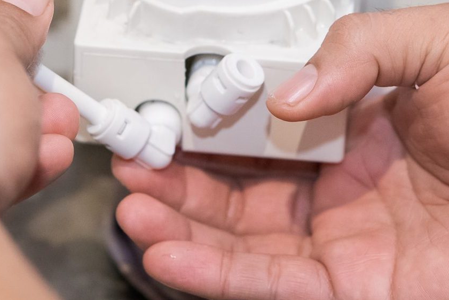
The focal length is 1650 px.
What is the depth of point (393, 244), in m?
0.537
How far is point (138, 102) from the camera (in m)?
0.521
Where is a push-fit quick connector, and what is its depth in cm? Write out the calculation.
Position in the image: (123, 124)
Opposite edges: (33, 78), (174, 149)
Span in pixels = sqrt((174 - 33)^2 + (149 - 78)^2) = 158 px
Real span: about 4.8 cm
Distance = focal length * real span / span in pixels = 1650 * 4.8 / 158 = 50.1 cm
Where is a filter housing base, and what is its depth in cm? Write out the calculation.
Position in the image: (170, 38)
Opposite edges: (83, 13), (345, 115)
Span in pixels = sqrt((345 - 83)^2 + (115 - 13)^2) = 281 px
Real span: about 8.7 cm
Distance = focal length * real span / span in pixels = 1650 * 8.7 / 281 = 51.1 cm
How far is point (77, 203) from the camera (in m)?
0.625
